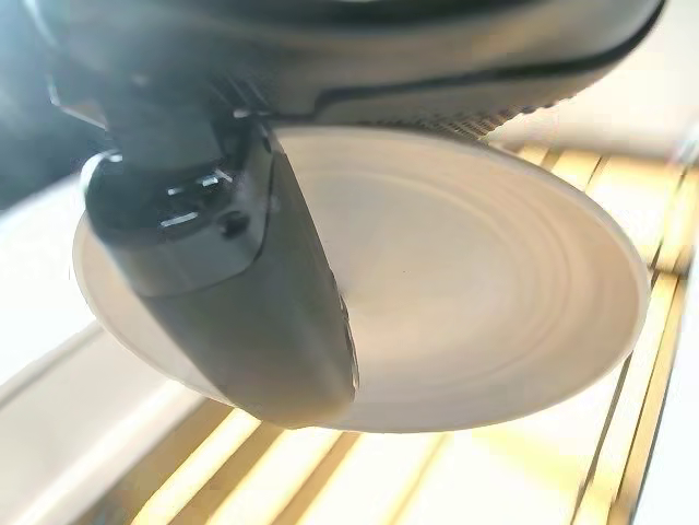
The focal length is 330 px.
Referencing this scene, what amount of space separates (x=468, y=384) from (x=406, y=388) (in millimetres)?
32

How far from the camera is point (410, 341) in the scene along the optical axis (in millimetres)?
166

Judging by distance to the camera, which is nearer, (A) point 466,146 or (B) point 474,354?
(A) point 466,146

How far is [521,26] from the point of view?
0.043 meters

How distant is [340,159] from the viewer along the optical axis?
3.63 inches

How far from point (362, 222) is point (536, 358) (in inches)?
4.09

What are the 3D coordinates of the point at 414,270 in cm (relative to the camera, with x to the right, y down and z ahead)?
(2.6, -0.1, 12.9)

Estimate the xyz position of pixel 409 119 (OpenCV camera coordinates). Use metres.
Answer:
(0.010, -0.027, 0.057)

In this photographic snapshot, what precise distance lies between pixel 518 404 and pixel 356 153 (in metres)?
0.146

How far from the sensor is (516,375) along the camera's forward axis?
15.8 cm

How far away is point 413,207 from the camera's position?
0.106 m

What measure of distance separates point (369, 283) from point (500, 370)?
84 millimetres

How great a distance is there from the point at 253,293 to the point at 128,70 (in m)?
0.034

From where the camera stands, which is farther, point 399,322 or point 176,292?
point 399,322

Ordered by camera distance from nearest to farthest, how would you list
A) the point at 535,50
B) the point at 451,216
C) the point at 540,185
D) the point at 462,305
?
the point at 535,50 → the point at 540,185 → the point at 451,216 → the point at 462,305

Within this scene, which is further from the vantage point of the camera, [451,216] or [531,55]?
[451,216]

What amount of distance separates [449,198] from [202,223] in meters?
0.073

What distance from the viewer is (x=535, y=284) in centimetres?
12.2

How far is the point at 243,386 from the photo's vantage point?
0.068 meters

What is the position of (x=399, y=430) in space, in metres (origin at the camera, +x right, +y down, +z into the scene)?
(0.028, 0.088, 0.187)

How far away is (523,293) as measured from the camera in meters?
0.129

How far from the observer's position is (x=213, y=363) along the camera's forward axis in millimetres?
65

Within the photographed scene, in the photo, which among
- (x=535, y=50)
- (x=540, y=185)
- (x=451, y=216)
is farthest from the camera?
(x=451, y=216)
